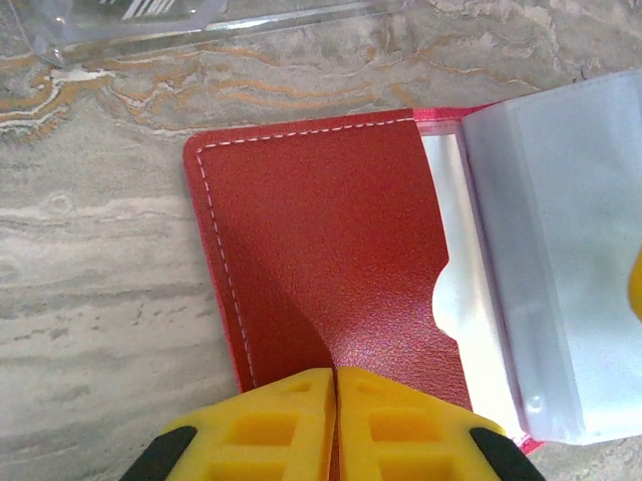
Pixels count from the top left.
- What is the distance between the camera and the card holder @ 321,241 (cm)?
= 9.5
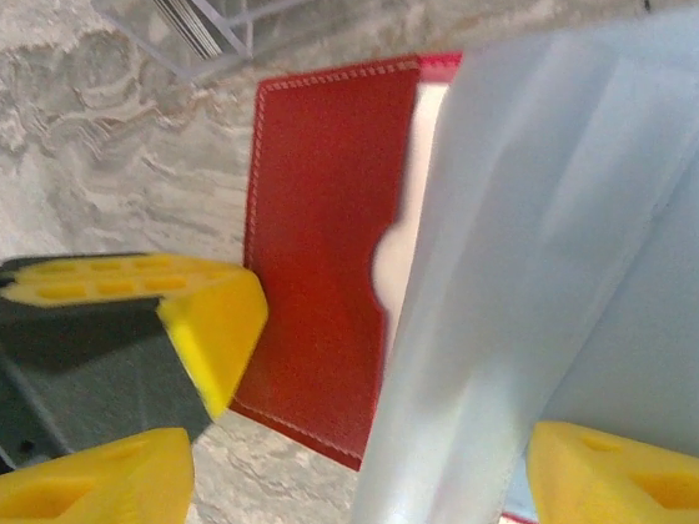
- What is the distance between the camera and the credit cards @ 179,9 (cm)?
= 13.4
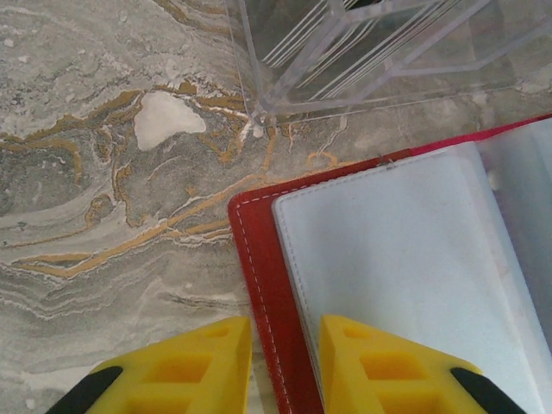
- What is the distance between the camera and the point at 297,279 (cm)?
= 9.7
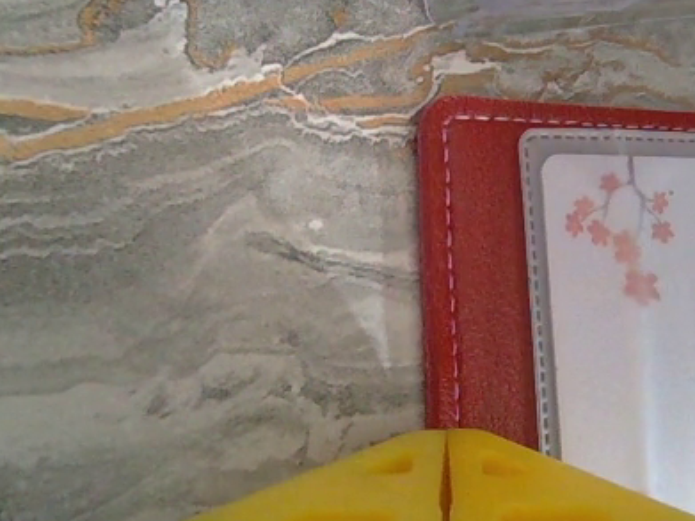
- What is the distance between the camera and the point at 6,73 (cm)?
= 8.1
